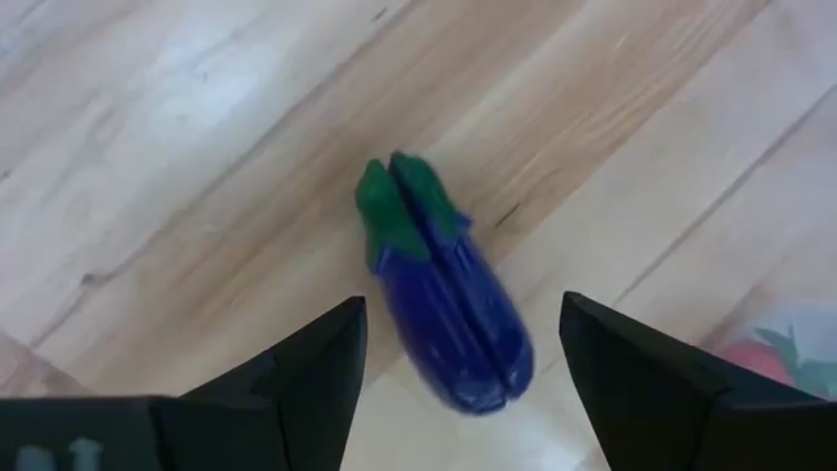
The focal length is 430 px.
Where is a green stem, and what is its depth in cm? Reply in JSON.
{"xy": [392, 220], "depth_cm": 10.5}
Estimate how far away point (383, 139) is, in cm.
12.2
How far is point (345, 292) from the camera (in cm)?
12.8
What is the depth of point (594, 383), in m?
0.088
